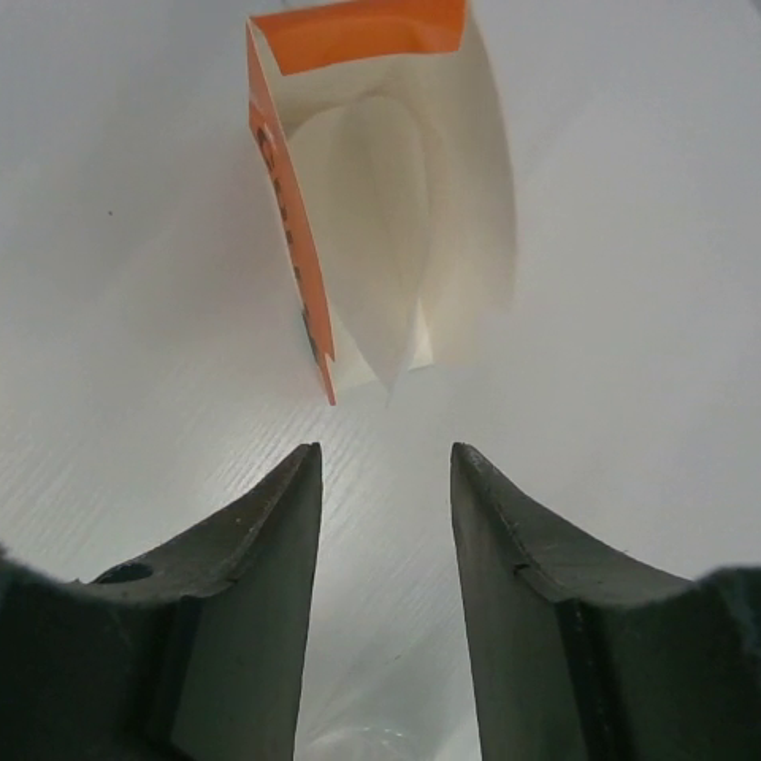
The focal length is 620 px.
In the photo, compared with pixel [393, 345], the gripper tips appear lower.
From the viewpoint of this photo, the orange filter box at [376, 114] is 11 inches away.
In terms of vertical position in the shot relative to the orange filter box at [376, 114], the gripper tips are further down.
